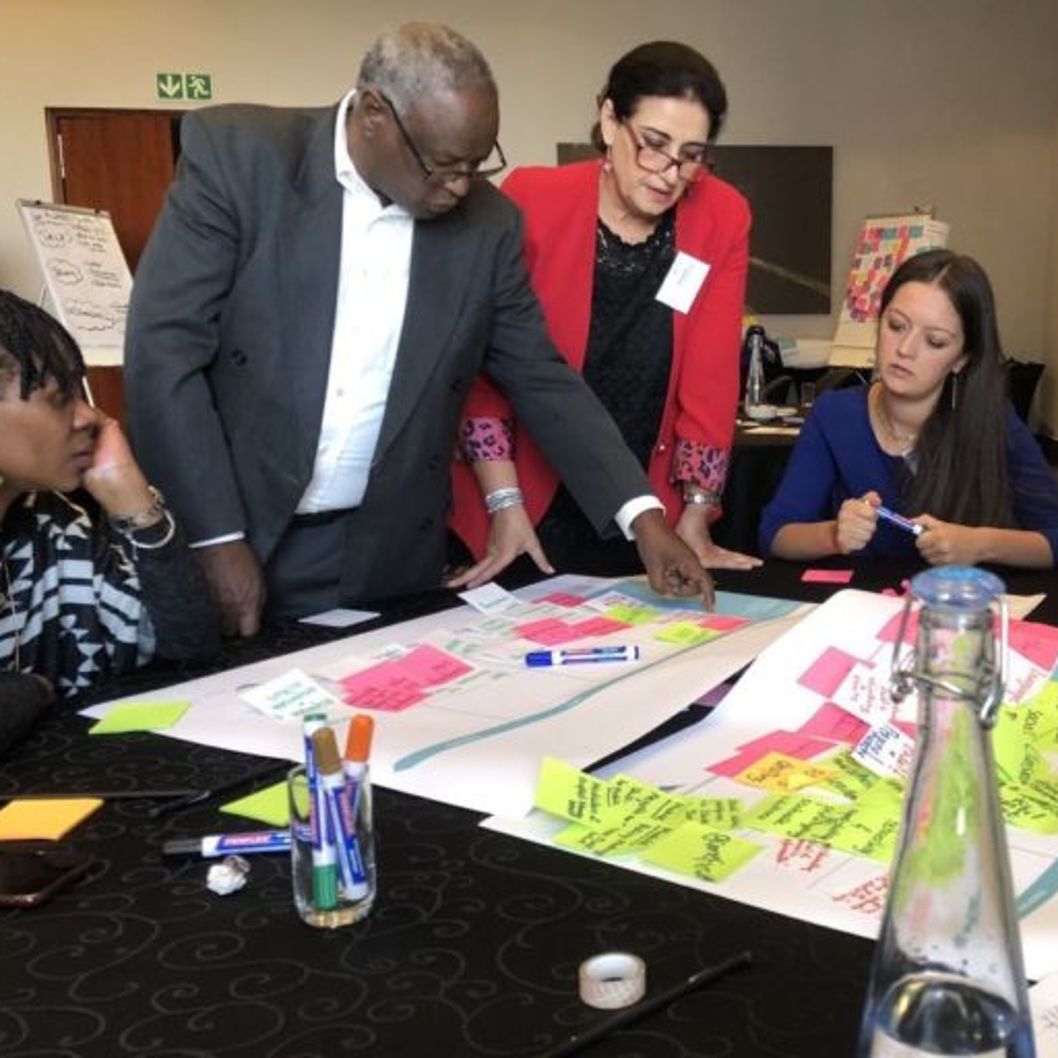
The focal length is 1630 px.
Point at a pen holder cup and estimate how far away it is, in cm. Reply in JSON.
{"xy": [331, 848], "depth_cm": 125.5}
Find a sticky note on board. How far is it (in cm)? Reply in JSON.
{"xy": [139, 718], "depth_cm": 164.0}
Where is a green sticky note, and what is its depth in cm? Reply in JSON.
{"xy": [701, 852], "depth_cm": 136.7}
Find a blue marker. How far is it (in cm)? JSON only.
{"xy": [581, 656], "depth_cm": 182.3}
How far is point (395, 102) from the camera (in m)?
1.949
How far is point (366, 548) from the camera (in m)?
2.134
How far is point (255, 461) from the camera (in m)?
2.065
